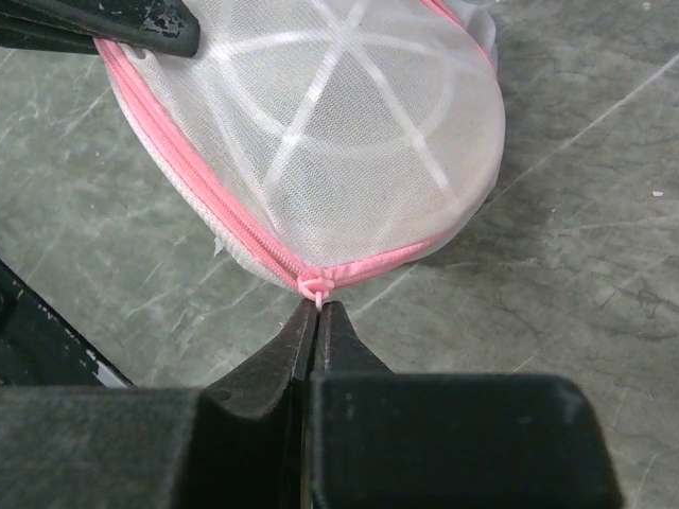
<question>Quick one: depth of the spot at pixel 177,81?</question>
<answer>6.1 inches.</answer>
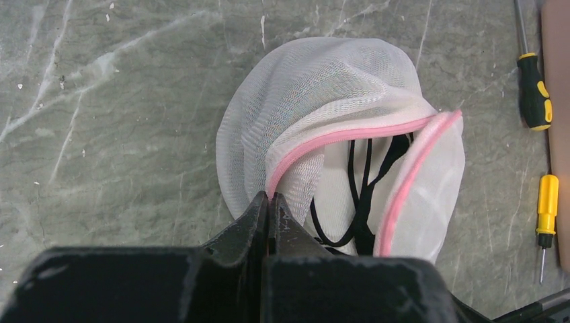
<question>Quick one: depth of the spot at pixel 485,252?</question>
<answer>13.6 inches.</answer>
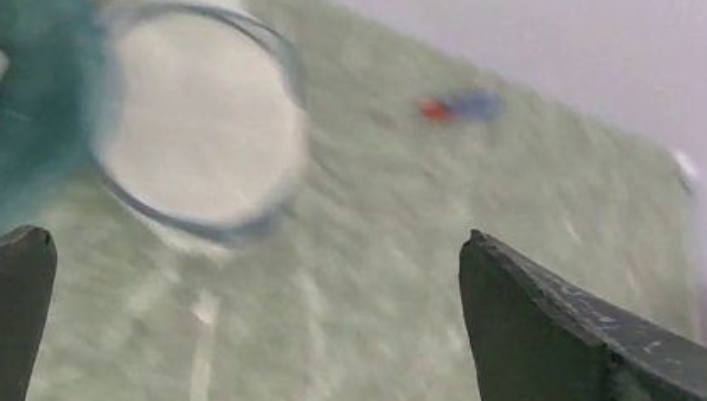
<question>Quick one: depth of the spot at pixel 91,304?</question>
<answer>17.9 inches.</answer>
